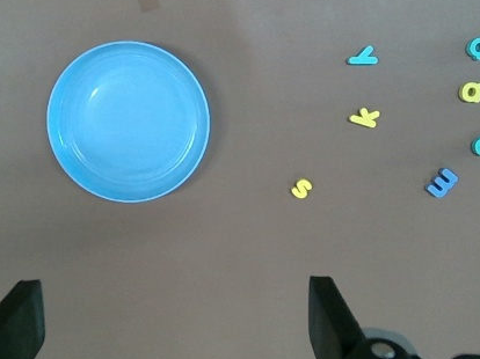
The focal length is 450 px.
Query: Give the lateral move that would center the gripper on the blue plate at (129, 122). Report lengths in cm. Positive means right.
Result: -8.7
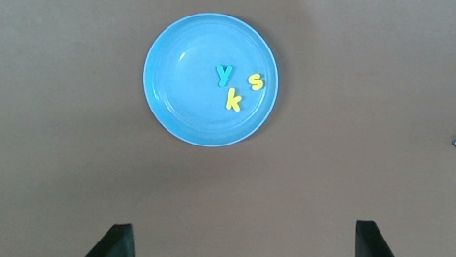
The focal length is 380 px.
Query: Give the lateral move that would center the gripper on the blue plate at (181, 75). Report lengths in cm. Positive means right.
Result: -12.4
